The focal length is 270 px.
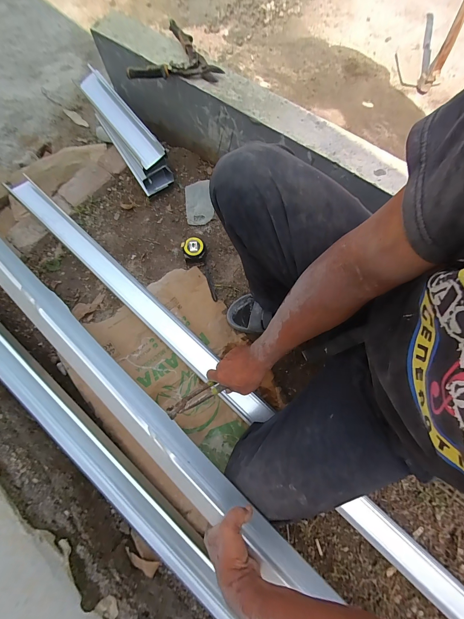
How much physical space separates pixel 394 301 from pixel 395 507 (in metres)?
0.621

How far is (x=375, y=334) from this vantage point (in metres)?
0.348

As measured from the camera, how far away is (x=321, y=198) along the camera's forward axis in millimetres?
371

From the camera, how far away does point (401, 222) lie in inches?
9.17

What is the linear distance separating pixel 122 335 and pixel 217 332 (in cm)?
26.6

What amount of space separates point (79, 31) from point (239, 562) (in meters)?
2.258

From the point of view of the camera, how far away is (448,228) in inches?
8.03

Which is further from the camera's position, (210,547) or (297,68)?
(297,68)

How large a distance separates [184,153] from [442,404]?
954 mm

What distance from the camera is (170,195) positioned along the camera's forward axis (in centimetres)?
86.7

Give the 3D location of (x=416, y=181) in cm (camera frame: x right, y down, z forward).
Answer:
(15.6, -10.9, 22.5)

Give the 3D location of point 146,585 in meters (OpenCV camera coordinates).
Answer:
(-0.176, 0.571, 0.547)

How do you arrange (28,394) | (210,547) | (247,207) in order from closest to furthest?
(247,207) < (210,547) < (28,394)

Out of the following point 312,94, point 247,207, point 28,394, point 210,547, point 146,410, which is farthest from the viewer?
point 312,94

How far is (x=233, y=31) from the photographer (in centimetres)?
144.1

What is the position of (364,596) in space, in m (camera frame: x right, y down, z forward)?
(0.297, 0.641, 0.590)

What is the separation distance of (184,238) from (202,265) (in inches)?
4.07

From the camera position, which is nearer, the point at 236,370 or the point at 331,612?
the point at 331,612

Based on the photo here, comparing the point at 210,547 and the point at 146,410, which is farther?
the point at 146,410

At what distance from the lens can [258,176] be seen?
0.351 meters

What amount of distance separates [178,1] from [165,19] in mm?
155

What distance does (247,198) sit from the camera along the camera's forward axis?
1.183 ft

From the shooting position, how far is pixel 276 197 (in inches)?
14.09
